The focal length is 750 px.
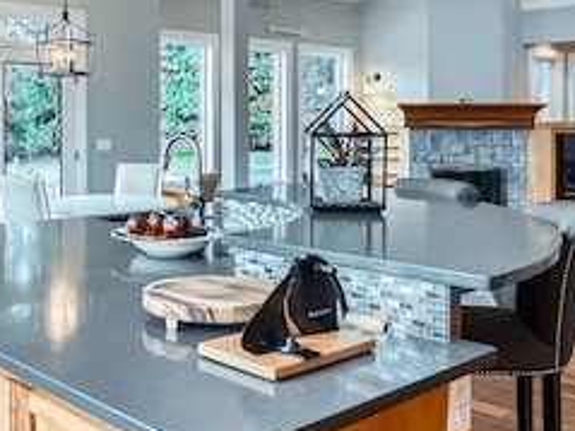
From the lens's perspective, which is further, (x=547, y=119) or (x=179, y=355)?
(x=547, y=119)

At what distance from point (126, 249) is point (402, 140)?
7120 mm

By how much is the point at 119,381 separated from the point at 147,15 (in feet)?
21.0

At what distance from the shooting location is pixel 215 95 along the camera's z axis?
8842 mm

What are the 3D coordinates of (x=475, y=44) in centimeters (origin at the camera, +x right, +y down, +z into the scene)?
(229, -216, 963)

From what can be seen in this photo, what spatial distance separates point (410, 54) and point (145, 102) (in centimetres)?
434

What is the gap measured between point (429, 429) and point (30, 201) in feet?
12.5

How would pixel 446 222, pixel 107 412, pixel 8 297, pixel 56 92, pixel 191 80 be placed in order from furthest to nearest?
pixel 191 80 > pixel 56 92 > pixel 446 222 > pixel 8 297 > pixel 107 412

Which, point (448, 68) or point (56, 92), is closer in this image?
point (56, 92)

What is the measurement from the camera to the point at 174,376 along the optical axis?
1.31 metres

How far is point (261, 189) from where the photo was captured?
100 inches

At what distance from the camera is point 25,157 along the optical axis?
6657 millimetres

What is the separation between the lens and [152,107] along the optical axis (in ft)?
23.9

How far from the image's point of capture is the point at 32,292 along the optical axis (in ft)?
6.17

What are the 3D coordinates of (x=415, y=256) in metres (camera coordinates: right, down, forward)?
(0.25, 0.08, 1.65)

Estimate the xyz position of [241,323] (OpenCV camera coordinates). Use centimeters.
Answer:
(-10, 22, 160)

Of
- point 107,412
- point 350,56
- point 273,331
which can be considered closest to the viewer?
point 107,412

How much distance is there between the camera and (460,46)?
32.0 feet

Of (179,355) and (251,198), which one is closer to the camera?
(179,355)

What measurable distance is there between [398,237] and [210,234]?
65 cm

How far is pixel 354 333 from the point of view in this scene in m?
1.57

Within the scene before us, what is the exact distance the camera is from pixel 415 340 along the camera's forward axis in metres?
1.60

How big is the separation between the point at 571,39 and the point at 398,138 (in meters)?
2.37
